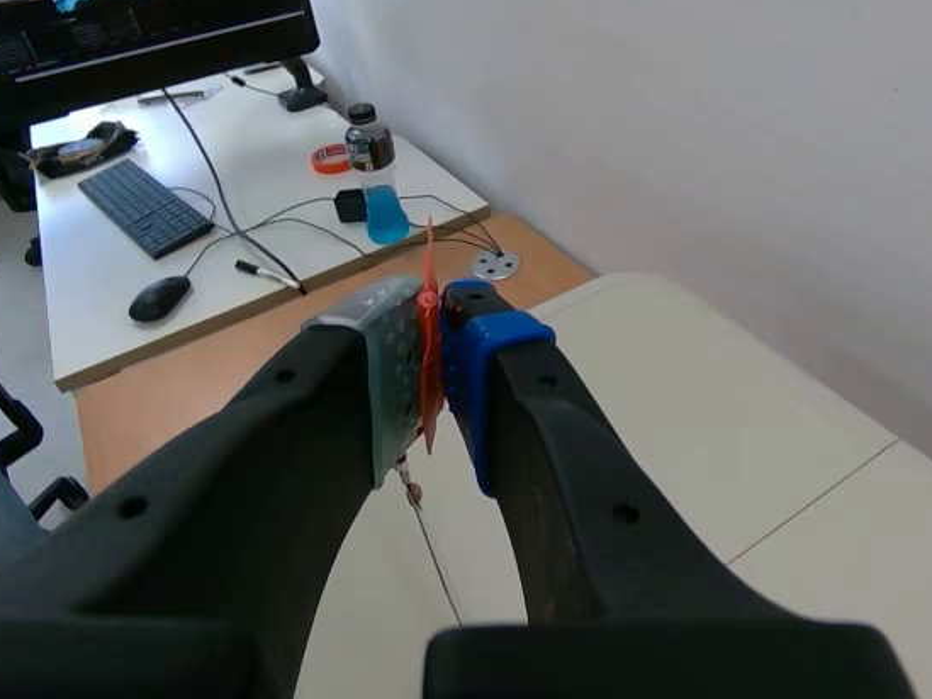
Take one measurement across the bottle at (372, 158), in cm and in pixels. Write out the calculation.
True size ≈ 23.0 cm
Edge pixels: (359, 104), (394, 242)
Apparent size = √((394 - 359)² + (242 - 104)²) = 142 px
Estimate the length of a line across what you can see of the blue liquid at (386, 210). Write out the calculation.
True size ≈ 9.3 cm
Edge pixels: (385, 185), (389, 242)
Apparent size = √((389 - 385)² + (242 - 185)²) = 57 px
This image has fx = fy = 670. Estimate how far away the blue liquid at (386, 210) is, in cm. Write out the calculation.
Distance = focal length · true size / apparent size = 670 · 9.3 / 57 = 109.3 cm
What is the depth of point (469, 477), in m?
0.466
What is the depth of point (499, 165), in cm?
111.0
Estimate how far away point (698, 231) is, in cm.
75.5
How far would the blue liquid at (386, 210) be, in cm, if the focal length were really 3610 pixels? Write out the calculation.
Distance = focal length · true size / apparent size = 3610 · 9.3 / 57 = 589.0 cm
